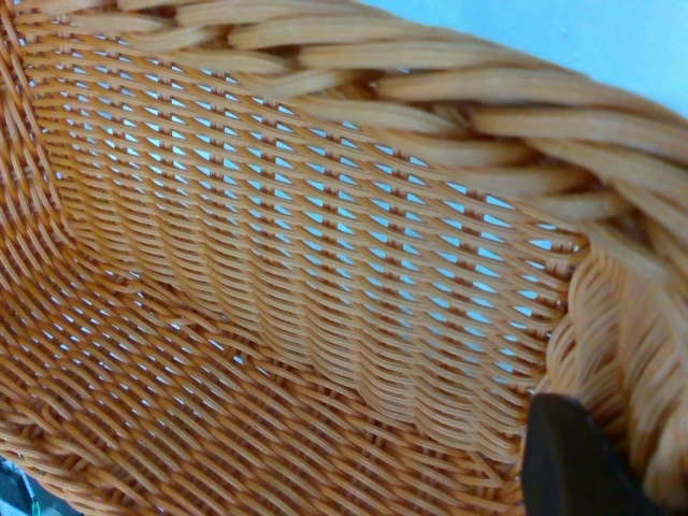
the point at (659,91) distance to camera	0.282 m.
the point at (624,66) distance from viewpoint	0.288 m.
Euclidean the point at (624,66)–the point at (659,36)	0.018 m.
